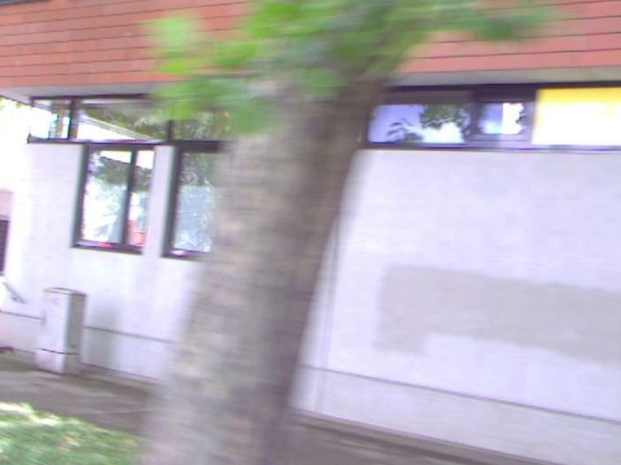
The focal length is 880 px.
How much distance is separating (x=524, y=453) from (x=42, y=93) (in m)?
9.43

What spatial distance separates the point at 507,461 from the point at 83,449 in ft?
14.5

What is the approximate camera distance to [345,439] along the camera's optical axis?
951cm

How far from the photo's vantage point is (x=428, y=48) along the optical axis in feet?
6.99

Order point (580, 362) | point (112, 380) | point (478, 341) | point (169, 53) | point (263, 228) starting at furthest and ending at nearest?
1. point (112, 380)
2. point (478, 341)
3. point (580, 362)
4. point (263, 228)
5. point (169, 53)

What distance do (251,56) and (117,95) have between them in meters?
11.5

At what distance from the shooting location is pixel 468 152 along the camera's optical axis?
10069mm

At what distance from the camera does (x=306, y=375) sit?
3.38 m

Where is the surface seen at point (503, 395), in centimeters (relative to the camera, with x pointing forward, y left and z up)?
(938, -212, -171)

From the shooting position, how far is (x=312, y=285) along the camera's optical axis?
335cm

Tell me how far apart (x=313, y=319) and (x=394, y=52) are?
1.43 m

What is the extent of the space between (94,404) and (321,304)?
740 cm

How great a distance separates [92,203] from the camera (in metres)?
14.0

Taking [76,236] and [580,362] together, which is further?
[76,236]

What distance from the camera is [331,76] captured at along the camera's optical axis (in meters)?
3.32

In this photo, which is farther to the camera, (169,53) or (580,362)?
(580,362)

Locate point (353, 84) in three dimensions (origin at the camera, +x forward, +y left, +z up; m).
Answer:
(3.39, -0.17, 0.53)

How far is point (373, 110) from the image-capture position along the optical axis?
11.4ft

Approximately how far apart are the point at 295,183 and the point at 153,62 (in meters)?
0.92

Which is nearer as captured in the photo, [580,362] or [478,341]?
[580,362]

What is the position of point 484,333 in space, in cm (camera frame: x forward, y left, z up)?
(958, -194, -107)

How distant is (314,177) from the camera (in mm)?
3353

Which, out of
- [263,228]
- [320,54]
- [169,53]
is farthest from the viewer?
[263,228]
